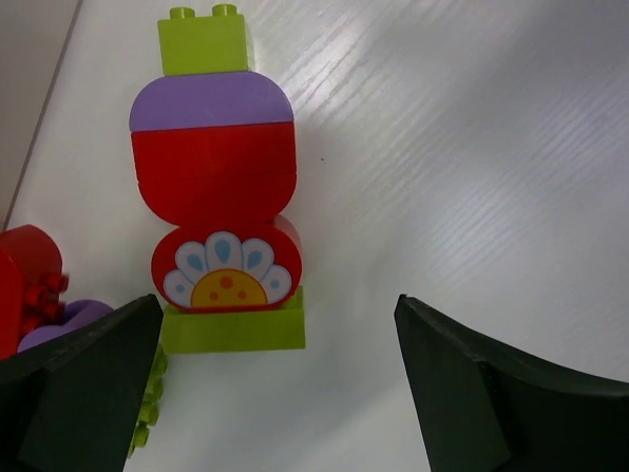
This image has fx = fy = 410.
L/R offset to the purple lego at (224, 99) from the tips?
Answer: Left 0.8 inches.
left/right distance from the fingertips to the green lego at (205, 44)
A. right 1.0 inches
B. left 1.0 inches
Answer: B
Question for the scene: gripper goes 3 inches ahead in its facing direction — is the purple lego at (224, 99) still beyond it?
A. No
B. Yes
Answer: A
